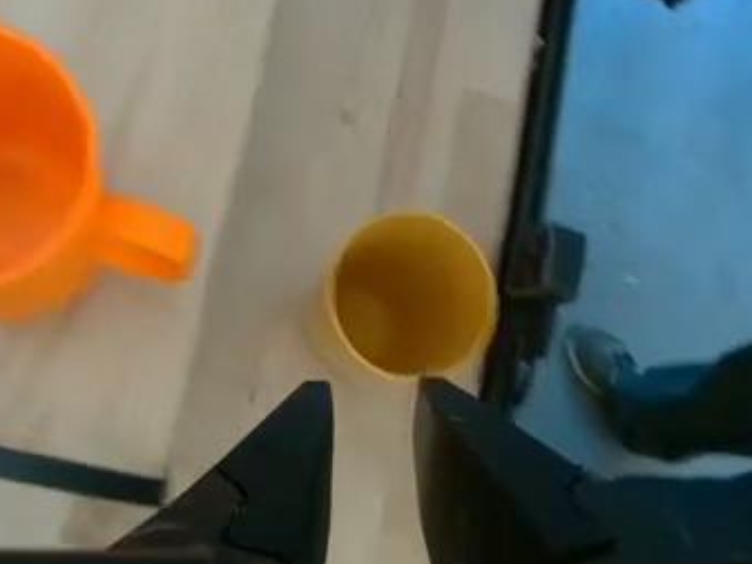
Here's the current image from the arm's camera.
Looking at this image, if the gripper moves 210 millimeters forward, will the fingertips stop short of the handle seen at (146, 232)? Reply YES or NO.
NO

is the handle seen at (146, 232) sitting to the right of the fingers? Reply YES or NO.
NO

